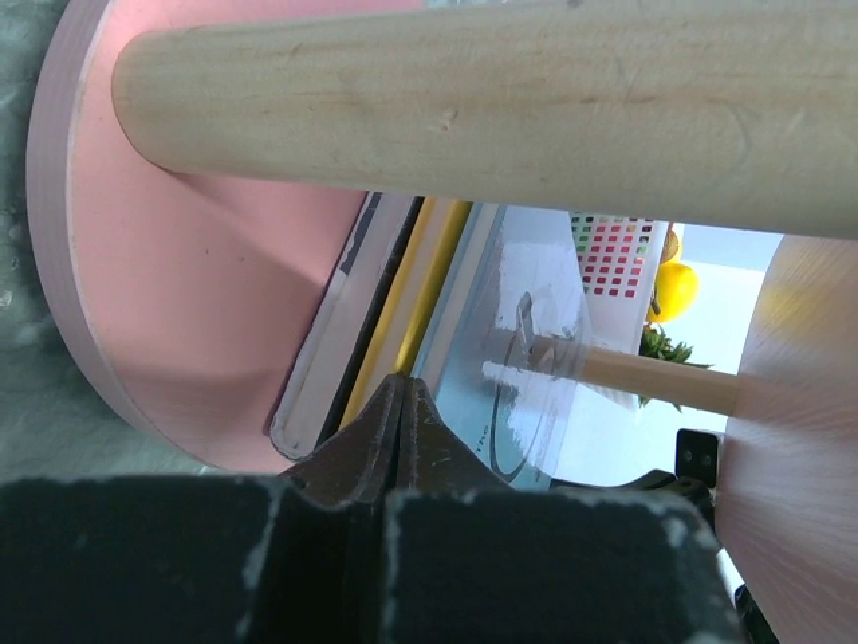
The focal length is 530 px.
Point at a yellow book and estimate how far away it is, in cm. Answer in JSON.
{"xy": [418, 282], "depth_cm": 16.7}
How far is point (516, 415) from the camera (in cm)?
22.9
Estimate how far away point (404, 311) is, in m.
0.165
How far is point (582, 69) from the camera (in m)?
0.064
